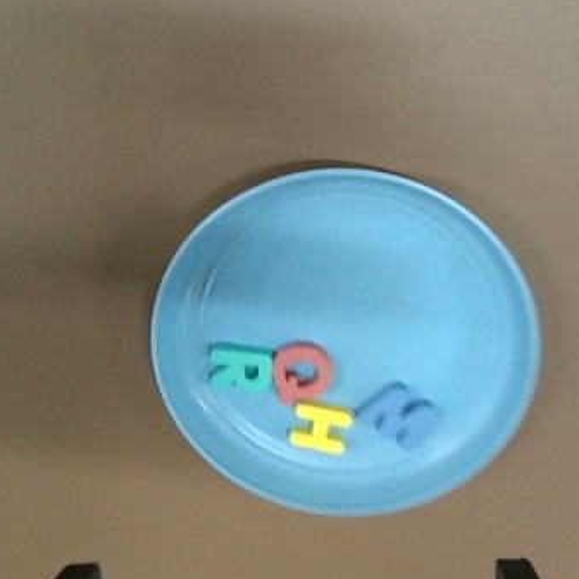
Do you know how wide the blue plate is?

7.7 inches.

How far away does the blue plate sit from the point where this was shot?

13.5 inches.

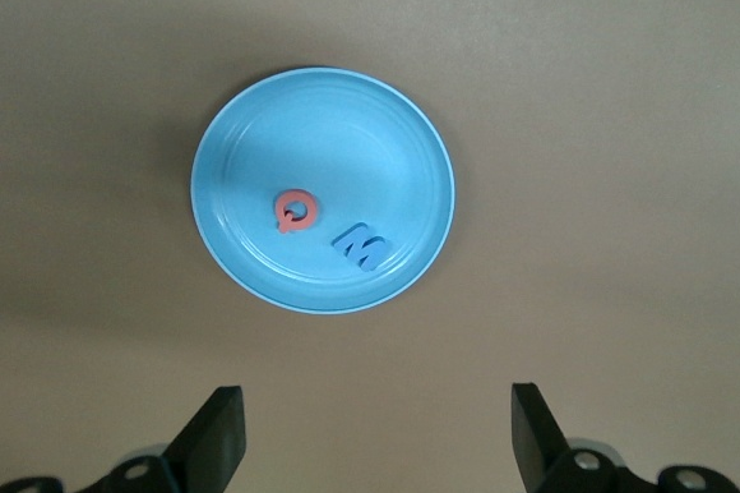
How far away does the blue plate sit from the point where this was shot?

14.8 inches.

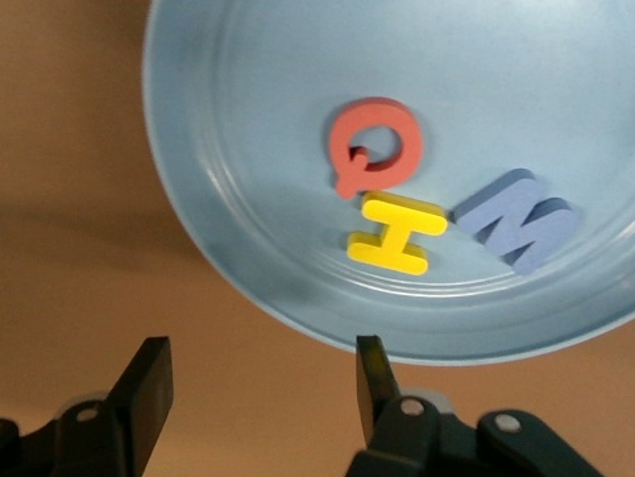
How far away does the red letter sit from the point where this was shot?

6.8 inches.

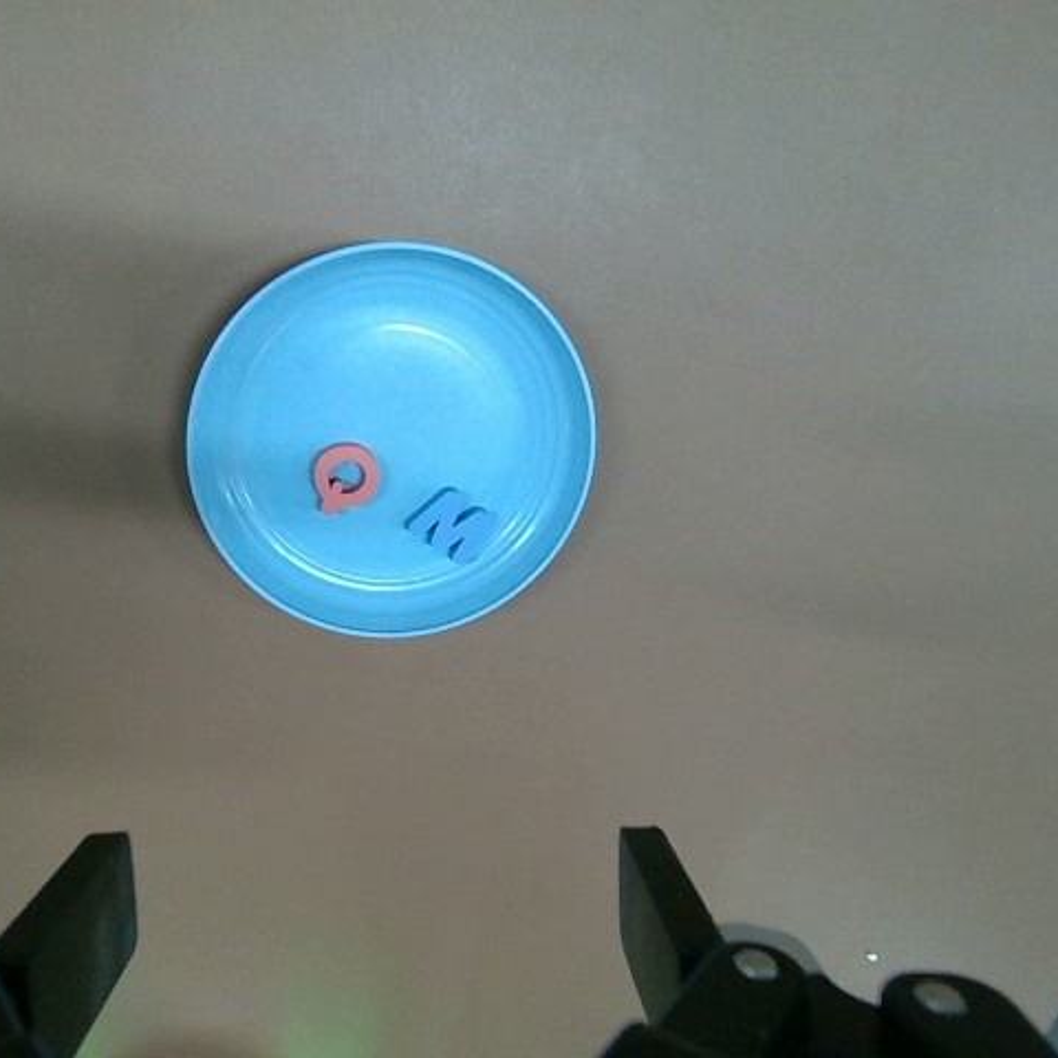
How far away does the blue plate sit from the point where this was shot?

16.3 inches.

